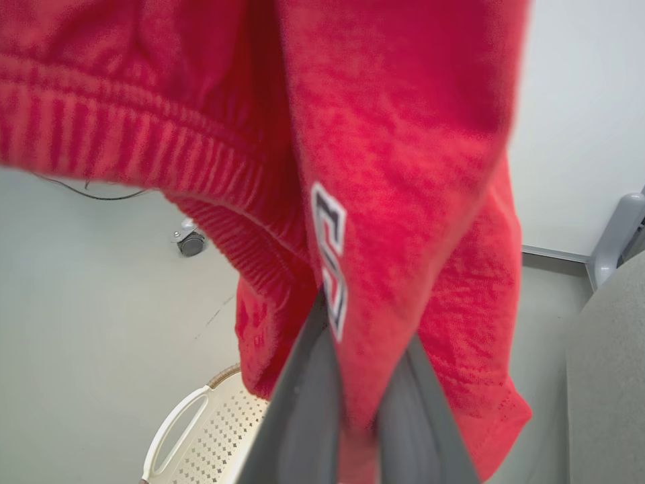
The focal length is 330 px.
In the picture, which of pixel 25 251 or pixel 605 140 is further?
pixel 25 251

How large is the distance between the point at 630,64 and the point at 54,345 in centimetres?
116.4

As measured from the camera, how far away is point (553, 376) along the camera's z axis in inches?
20.96

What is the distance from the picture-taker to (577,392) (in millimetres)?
369

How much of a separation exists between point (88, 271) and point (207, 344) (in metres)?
0.45

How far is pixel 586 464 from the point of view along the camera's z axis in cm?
30.2

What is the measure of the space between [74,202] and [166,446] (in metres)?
1.09

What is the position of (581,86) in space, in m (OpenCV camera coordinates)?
(0.400, -0.243, 0.454)

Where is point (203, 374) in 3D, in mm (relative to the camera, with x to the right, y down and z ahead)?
(-220, 247, 640)

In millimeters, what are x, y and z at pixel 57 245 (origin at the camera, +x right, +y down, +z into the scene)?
(-763, 8, 1014)

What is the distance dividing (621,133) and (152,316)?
0.97 meters

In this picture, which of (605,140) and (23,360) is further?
(23,360)

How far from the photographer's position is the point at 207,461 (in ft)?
1.53

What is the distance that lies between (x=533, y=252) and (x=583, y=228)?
11.0cm

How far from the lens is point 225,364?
648 millimetres

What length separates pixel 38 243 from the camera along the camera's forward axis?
3.385ft

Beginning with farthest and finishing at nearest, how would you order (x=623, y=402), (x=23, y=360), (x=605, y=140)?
(x=23, y=360)
(x=605, y=140)
(x=623, y=402)

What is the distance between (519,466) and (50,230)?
1332mm

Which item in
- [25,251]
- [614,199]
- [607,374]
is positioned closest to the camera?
[607,374]

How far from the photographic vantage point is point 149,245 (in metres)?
0.96

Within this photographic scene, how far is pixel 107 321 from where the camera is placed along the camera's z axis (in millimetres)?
769

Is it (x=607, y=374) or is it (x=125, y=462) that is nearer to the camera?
(x=607, y=374)

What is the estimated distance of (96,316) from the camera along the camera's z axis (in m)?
0.78
